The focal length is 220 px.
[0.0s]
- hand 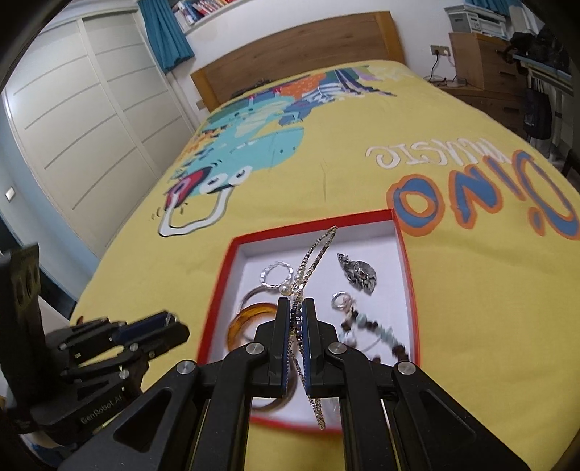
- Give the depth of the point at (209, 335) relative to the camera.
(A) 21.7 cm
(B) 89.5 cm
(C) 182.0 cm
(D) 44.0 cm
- (A)
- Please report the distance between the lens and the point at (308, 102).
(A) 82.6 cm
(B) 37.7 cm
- (A)
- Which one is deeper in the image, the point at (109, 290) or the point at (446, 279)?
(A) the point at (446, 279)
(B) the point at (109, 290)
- (B)
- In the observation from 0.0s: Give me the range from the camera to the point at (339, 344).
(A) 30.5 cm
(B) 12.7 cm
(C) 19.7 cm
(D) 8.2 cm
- (D)
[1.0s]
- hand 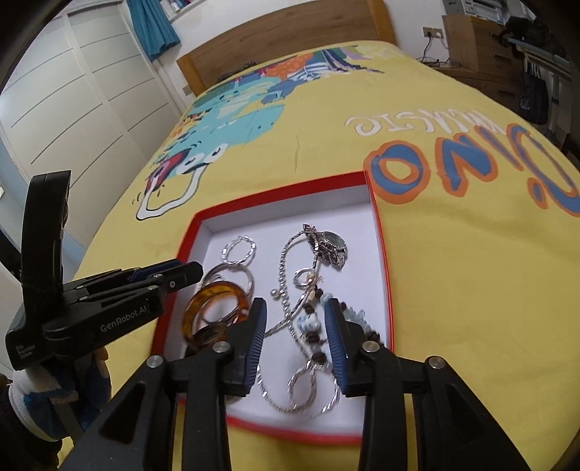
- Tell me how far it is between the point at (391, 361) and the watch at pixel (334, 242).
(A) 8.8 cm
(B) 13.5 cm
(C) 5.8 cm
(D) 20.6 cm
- (B)
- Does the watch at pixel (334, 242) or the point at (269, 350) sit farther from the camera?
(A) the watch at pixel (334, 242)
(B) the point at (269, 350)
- (A)
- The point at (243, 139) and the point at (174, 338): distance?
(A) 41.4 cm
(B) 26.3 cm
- (A)
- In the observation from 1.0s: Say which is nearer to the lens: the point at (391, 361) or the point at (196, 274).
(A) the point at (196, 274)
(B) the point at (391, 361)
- (B)
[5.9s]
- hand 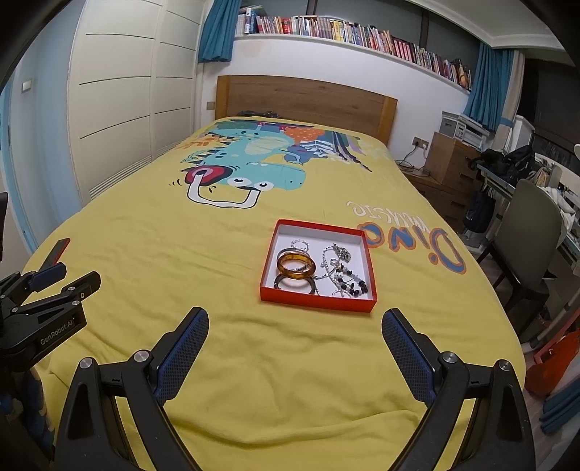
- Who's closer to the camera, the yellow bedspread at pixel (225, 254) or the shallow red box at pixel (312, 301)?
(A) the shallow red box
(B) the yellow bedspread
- (A)
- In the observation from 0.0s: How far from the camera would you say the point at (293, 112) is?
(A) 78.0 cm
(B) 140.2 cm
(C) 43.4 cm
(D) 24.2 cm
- (A)
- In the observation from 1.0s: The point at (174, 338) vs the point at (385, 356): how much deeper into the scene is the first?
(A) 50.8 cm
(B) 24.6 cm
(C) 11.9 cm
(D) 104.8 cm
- (C)
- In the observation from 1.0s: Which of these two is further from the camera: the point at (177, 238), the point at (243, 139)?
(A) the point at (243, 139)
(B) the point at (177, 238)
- (A)
